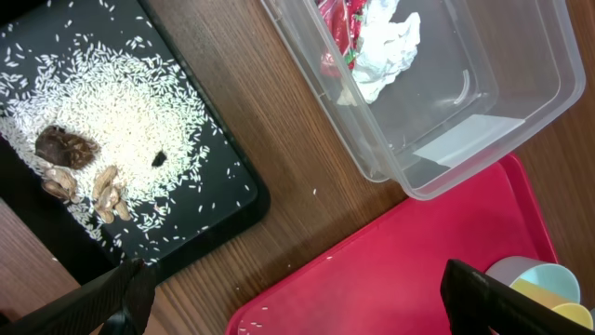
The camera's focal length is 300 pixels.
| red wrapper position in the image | (x=339, y=22) |
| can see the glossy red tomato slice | 0. |
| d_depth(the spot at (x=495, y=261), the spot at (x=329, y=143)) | 7 cm. |
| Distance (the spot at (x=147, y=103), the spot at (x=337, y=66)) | 19 cm. |
